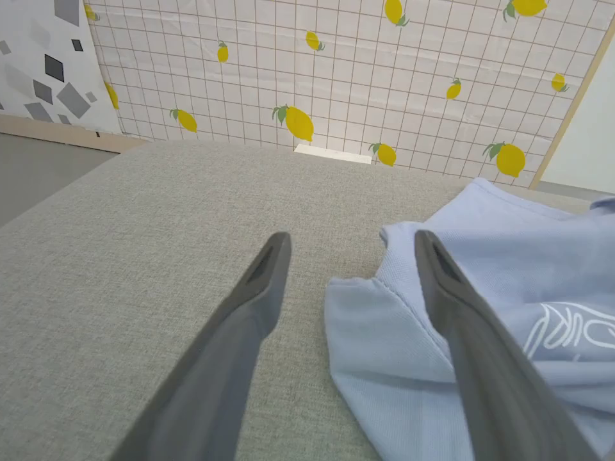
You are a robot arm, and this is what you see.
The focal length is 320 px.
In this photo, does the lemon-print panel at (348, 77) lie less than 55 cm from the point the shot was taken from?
No.

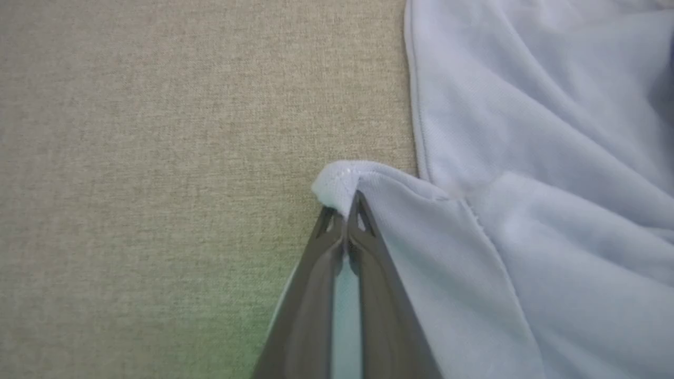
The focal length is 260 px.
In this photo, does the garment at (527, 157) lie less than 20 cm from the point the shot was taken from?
Yes.

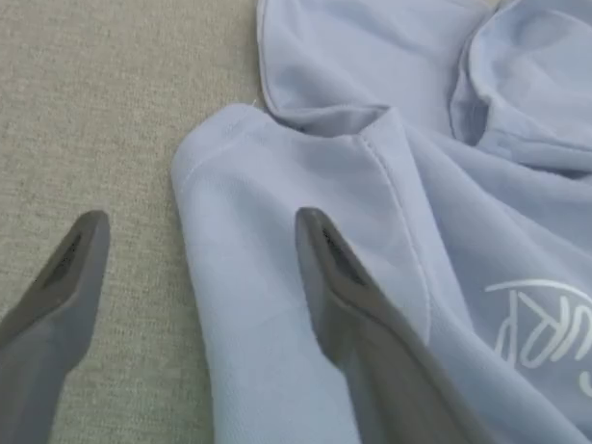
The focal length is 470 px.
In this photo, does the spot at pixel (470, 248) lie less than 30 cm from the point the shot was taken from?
Yes.

